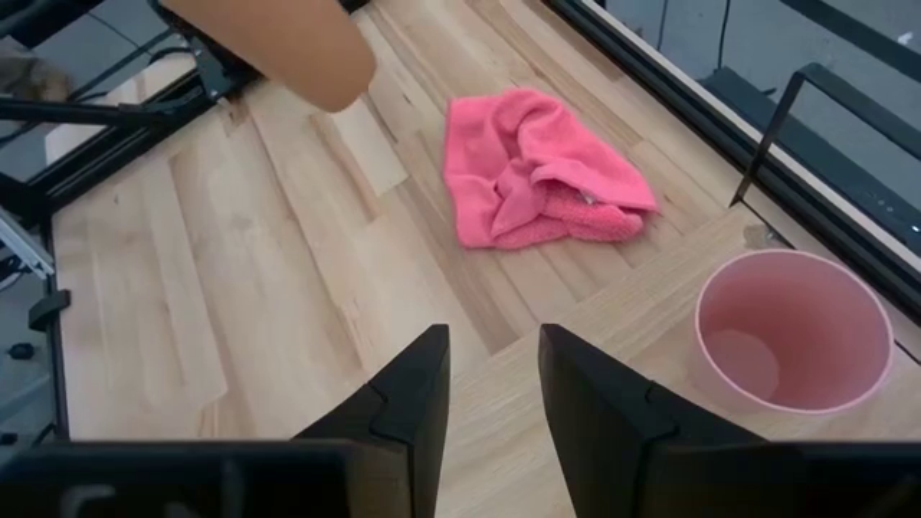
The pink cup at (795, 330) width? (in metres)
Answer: Something like 0.105 metres.
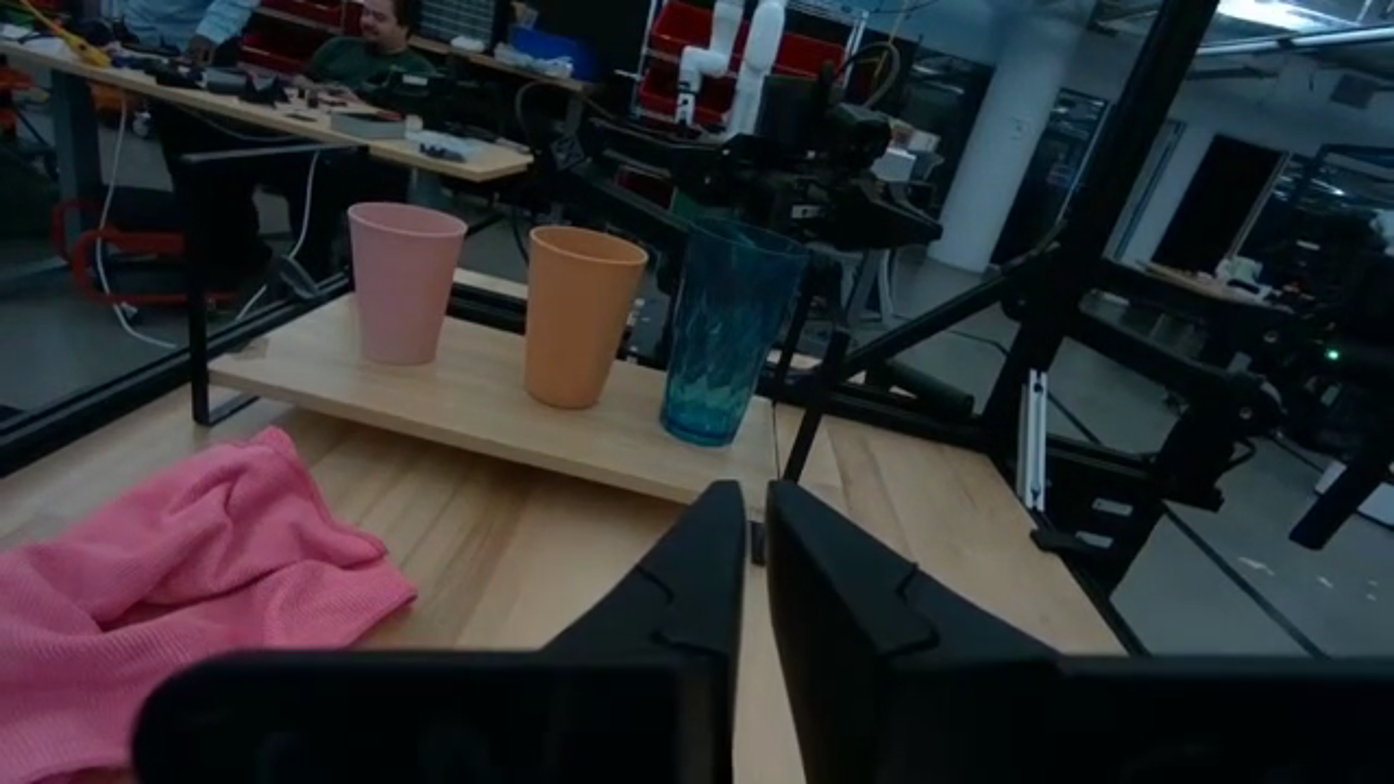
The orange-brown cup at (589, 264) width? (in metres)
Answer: Something like 0.070 metres.
